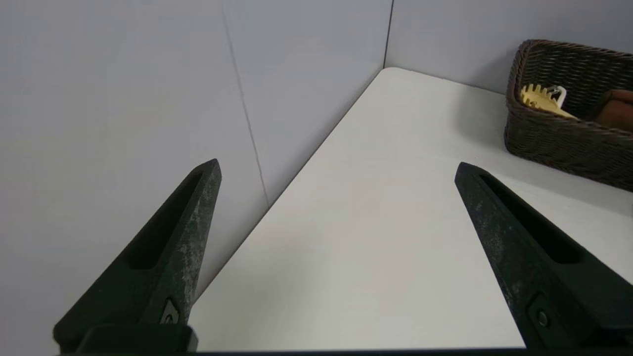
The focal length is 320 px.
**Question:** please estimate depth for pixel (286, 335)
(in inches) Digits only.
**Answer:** 12.6

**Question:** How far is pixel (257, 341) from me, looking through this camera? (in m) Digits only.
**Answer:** 0.317

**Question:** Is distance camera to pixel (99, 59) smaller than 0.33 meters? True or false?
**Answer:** True.

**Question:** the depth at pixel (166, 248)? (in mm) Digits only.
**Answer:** 77

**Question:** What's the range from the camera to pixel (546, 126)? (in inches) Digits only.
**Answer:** 15.4

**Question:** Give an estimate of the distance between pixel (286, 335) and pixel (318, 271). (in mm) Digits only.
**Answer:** 76

